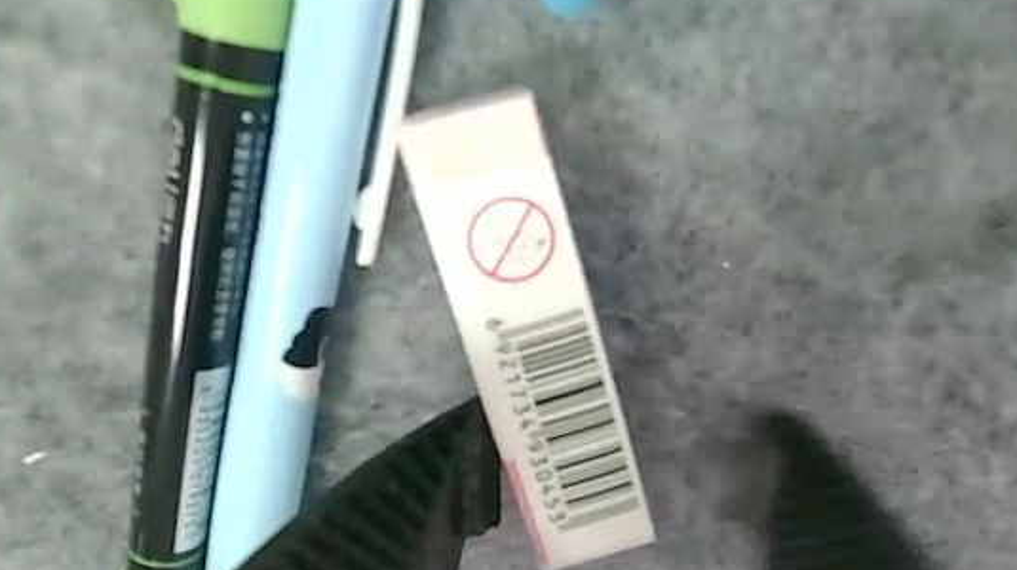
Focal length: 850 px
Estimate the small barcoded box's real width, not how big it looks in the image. 0.7 inches.
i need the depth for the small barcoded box 4.2 inches.
